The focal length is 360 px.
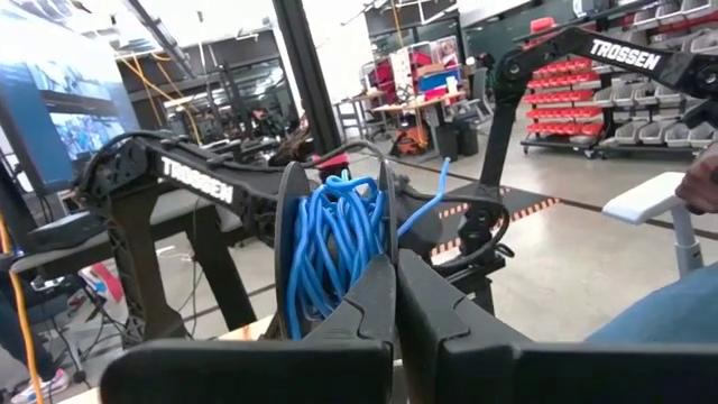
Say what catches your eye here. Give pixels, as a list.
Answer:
- loose strand (436, 194)

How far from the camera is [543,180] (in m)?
3.105

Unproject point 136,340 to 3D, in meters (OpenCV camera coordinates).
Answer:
(-0.322, 0.192, 0.514)

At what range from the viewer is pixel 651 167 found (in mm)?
2768

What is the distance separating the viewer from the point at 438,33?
5245 millimetres

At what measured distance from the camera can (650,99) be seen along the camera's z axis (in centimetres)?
275.2

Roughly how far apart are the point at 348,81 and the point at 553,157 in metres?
2.992

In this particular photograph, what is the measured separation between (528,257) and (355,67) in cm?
401.0

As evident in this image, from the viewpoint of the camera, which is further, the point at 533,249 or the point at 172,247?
the point at 172,247

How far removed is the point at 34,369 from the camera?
35.35 inches

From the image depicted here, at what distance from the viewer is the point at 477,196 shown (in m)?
0.692

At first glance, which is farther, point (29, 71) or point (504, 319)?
point (504, 319)

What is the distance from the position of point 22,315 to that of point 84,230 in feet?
0.913

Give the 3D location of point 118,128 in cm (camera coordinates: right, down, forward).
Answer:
(-76.0, -24.0, 112.3)

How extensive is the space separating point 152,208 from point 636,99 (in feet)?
11.483

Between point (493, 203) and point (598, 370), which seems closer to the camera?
point (598, 370)

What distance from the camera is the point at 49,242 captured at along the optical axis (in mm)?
823

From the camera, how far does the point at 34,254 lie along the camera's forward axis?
0.824m
